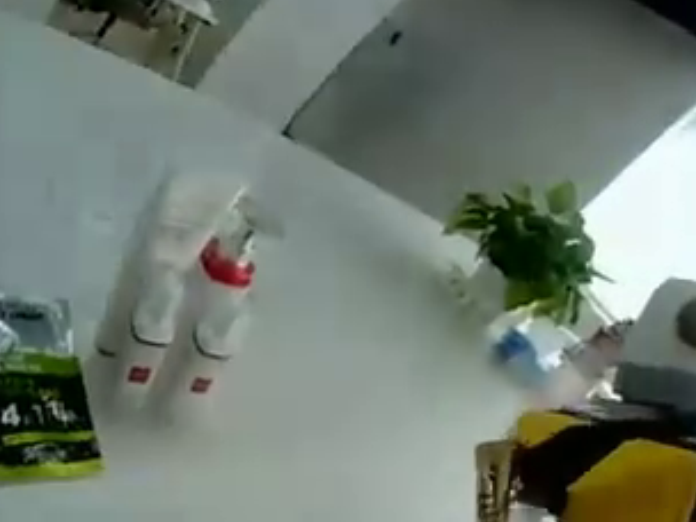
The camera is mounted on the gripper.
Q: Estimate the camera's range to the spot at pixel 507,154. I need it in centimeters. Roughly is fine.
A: Roughly 262 cm.
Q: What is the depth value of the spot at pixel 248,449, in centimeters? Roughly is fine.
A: Roughly 37 cm.
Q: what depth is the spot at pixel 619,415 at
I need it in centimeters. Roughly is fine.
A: Roughly 16 cm.
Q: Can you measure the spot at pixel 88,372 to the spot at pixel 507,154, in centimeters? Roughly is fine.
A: Roughly 262 cm.
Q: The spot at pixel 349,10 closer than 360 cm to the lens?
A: Yes.
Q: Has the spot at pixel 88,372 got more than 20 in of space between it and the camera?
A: No.
